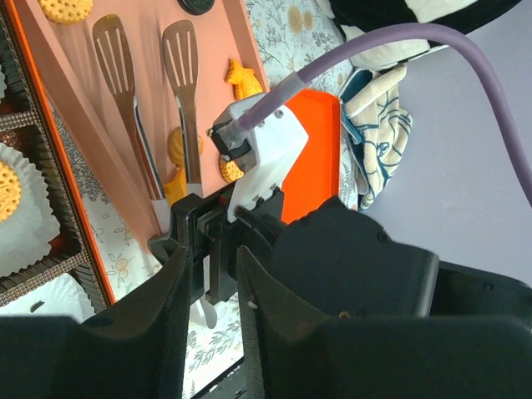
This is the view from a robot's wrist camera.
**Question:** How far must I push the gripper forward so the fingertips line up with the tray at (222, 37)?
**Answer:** 311mm more.

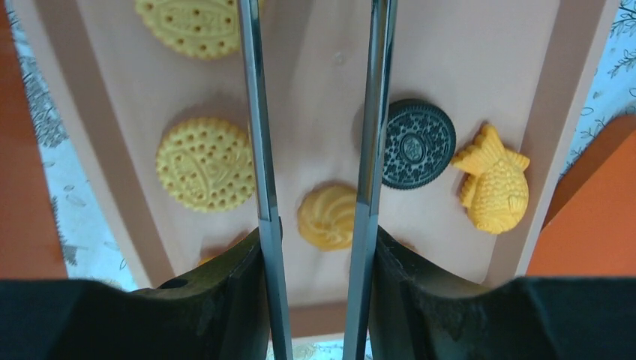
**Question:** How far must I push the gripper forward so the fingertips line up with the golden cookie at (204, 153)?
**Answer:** 24mm more.

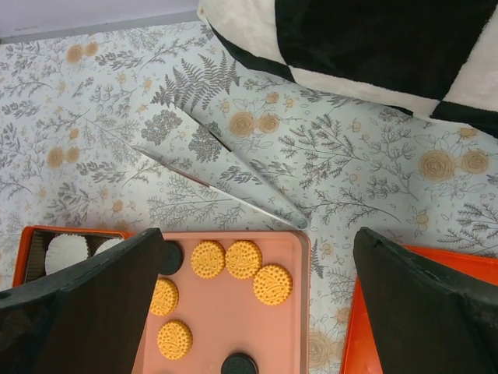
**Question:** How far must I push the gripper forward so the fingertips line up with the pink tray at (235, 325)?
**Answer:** 60mm more.

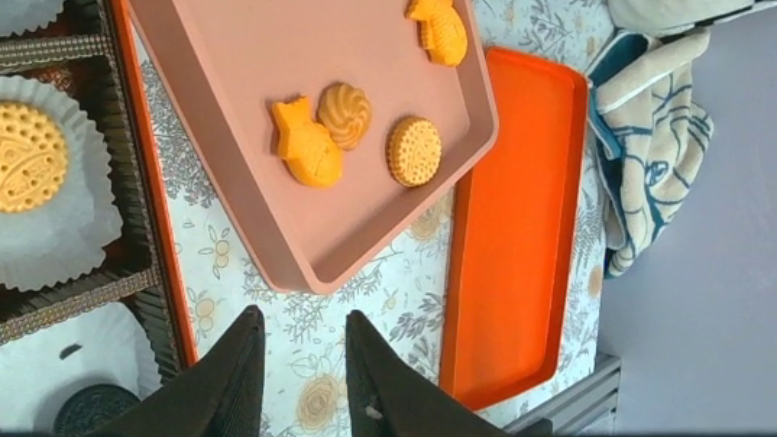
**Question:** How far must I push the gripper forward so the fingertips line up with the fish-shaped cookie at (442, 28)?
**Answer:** 306mm more.

